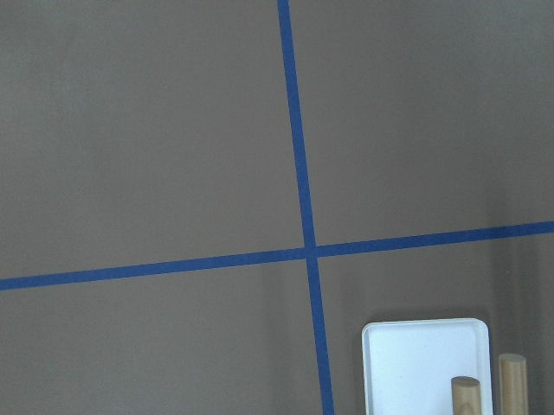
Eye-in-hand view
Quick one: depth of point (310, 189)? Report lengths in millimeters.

It's about 359 millimeters away.

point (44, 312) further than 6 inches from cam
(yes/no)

Yes.

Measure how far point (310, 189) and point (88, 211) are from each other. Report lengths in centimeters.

Straight line: 20.3 centimeters.

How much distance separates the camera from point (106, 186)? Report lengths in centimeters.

About 36.8 centimeters.

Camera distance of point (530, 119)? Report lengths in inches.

The camera is 13.8 inches from point (530, 119).

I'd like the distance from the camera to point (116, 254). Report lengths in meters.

I'd say 0.367 meters.

